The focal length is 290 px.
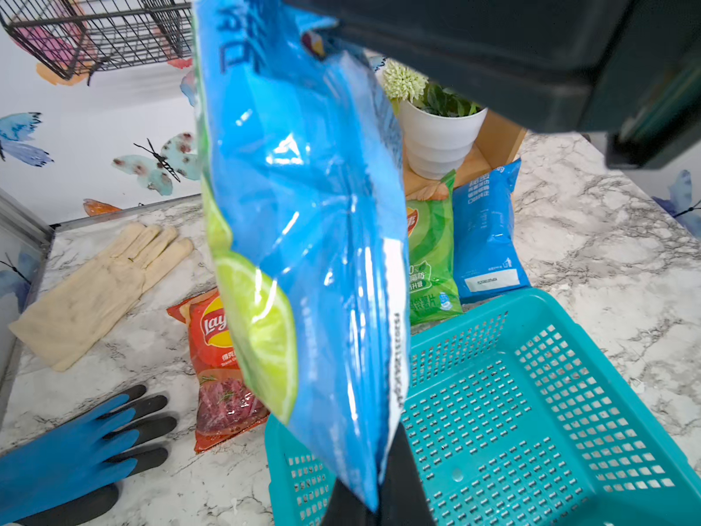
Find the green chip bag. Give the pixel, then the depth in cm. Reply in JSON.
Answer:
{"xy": [431, 255], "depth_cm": 36.5}

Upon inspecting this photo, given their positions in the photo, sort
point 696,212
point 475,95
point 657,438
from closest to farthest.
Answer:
1. point 475,95
2. point 657,438
3. point 696,212

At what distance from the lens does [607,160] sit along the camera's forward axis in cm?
7.6

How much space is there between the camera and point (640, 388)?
374 mm

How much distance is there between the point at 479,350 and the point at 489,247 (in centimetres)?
13.2

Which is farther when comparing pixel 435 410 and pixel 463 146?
pixel 463 146

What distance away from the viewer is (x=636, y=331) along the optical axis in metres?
0.414

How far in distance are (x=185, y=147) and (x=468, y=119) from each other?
19.33 inches

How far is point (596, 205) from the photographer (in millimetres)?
547

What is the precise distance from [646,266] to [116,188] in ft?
3.164

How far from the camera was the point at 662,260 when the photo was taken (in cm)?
47.6

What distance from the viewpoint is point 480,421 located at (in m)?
0.365

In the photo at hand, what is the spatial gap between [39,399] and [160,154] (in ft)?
1.264

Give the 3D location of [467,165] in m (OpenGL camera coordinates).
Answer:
(0.210, 0.162, -0.512)

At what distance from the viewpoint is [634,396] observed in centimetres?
27.7

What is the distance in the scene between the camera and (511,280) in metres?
0.344

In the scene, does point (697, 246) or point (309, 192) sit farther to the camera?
point (697, 246)

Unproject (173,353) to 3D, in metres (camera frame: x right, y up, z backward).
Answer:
(-0.253, -0.123, -0.445)
